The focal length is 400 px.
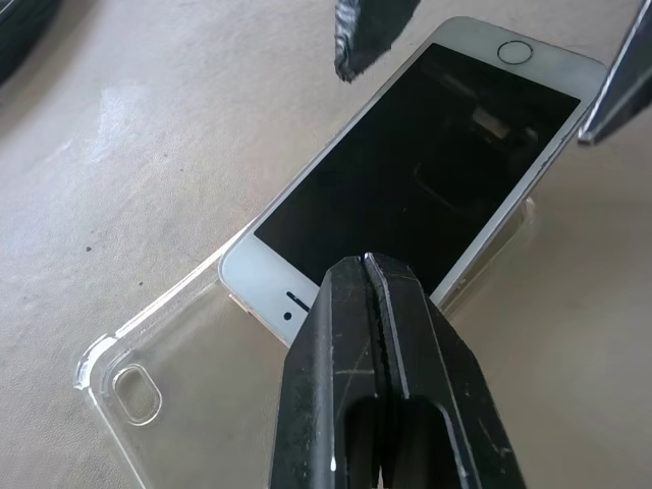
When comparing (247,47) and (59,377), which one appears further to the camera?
(247,47)

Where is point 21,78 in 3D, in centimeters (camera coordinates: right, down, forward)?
(-14.3, -7.8, 18.7)

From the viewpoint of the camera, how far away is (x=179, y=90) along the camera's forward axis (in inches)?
6.61

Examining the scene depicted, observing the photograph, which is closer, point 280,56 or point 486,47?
point 486,47

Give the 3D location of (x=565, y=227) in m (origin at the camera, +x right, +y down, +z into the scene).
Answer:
(0.068, -0.005, 0.114)

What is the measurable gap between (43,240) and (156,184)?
42mm

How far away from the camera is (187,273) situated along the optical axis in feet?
0.400

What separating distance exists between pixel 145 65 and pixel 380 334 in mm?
177

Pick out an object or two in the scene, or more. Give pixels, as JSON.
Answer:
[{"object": "thin clear plastic phone case", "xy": [154, 377]}]

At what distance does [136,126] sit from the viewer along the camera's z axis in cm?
16.0

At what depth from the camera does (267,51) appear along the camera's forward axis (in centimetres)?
17.5

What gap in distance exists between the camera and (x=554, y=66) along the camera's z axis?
118 millimetres

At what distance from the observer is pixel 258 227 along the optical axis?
0.119 meters

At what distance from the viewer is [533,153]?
0.111 meters

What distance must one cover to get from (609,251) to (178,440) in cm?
12.2

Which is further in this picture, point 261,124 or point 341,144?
point 261,124

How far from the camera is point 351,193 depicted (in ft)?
0.388

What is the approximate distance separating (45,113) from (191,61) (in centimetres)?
6.6
